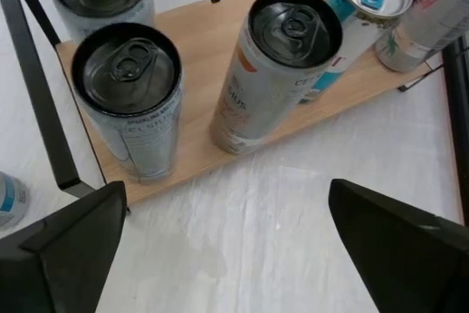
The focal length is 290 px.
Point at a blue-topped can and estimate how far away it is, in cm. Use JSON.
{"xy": [368, 7], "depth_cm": 20.2}
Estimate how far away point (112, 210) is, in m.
0.090
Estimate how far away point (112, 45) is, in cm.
14.9
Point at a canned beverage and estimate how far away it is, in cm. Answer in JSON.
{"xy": [290, 34], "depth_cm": 16.3}
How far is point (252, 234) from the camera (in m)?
0.321
